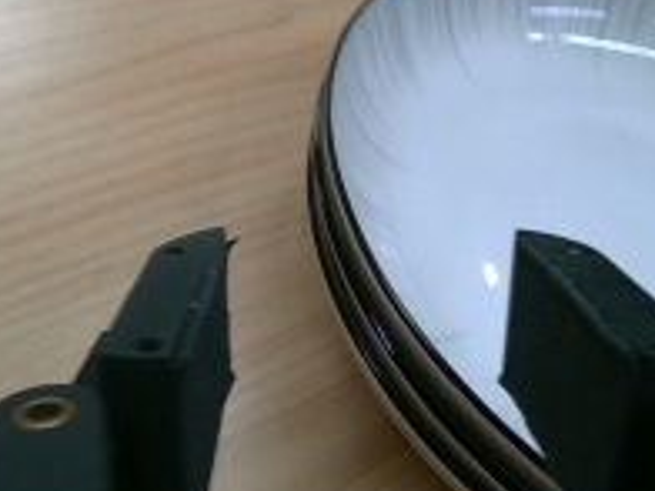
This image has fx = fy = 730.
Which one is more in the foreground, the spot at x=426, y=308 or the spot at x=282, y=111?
The spot at x=426, y=308.

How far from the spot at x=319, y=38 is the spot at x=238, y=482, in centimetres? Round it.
15 cm.

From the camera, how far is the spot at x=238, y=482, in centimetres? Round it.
15 cm.

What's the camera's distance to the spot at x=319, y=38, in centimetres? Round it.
24 cm.

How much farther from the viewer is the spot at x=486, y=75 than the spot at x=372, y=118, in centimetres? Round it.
3 cm.

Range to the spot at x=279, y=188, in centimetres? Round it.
20 cm.

